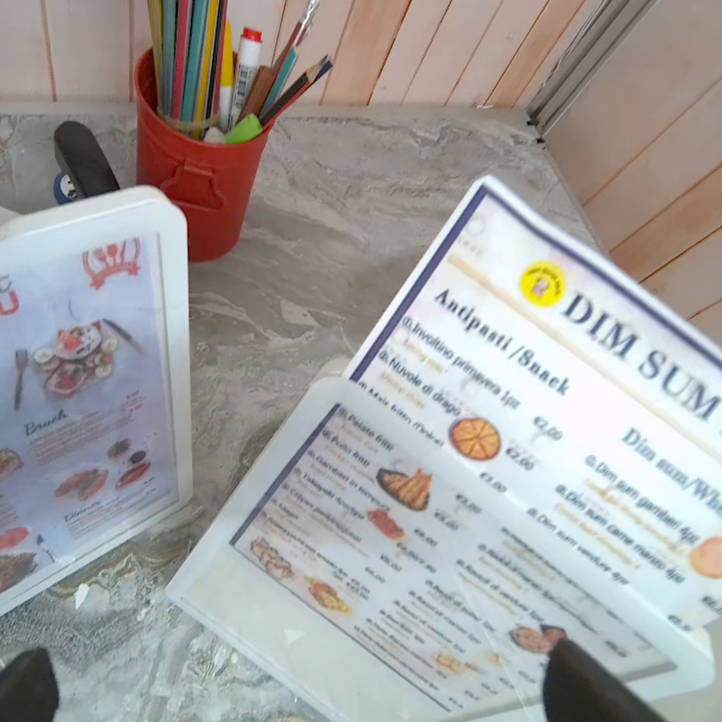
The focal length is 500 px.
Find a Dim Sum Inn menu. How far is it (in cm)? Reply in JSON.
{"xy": [525, 357], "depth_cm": 14.5}
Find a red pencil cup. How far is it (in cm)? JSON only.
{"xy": [202, 174], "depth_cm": 33.2}
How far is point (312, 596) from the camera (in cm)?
24.0
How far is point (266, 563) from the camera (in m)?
0.24
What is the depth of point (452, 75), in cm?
59.5
